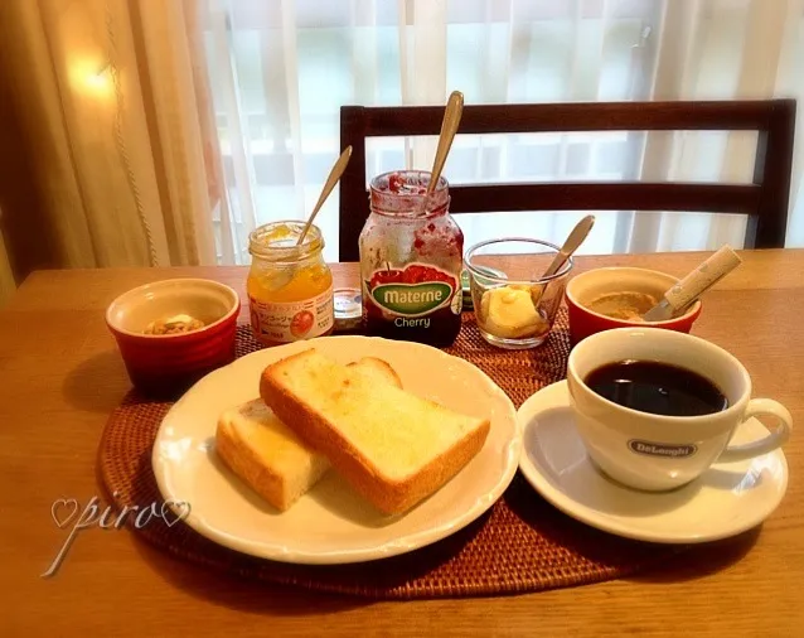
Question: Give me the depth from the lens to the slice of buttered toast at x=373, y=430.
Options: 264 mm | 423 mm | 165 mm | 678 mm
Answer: 678 mm

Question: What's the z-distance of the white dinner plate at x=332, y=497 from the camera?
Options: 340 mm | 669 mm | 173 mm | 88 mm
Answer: 669 mm

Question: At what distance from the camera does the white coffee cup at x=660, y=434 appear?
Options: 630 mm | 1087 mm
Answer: 630 mm

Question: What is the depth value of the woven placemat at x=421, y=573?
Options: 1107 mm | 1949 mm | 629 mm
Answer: 629 mm

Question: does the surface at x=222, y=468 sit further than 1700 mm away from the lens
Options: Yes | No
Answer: No

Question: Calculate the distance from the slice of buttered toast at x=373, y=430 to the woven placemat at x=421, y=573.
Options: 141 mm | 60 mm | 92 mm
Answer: 92 mm

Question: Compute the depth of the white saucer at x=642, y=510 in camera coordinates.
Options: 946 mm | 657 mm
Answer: 657 mm

